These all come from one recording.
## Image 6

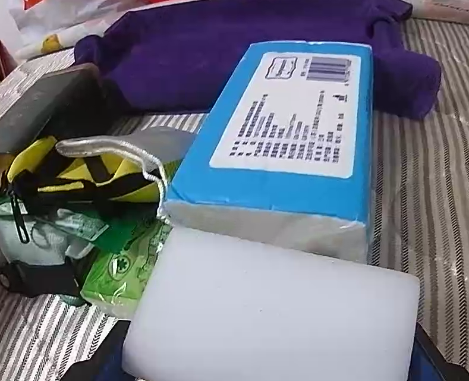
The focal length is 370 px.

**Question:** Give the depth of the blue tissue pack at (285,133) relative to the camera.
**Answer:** 173 millimetres

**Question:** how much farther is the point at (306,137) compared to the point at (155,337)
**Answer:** 72 millimetres

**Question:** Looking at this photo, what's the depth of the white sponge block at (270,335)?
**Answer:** 90 millimetres

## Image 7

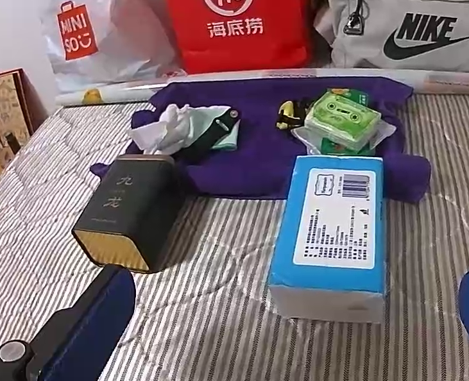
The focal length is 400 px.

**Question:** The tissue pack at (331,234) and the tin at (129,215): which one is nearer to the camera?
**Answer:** the tissue pack

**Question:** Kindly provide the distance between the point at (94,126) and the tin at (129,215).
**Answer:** 342 millimetres

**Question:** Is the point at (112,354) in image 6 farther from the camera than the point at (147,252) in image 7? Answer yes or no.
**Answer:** no

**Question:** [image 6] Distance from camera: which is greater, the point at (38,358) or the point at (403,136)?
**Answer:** the point at (403,136)

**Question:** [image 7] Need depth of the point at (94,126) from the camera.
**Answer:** 663 millimetres

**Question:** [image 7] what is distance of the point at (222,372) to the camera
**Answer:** 316 millimetres

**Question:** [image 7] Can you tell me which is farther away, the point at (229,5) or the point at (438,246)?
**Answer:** the point at (229,5)

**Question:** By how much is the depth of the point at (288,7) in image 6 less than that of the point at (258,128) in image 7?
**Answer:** 140 millimetres

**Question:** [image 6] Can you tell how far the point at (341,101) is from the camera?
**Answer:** 183 millimetres

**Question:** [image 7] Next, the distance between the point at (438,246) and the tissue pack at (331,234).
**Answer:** 127 millimetres

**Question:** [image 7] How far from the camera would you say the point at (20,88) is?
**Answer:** 961 millimetres

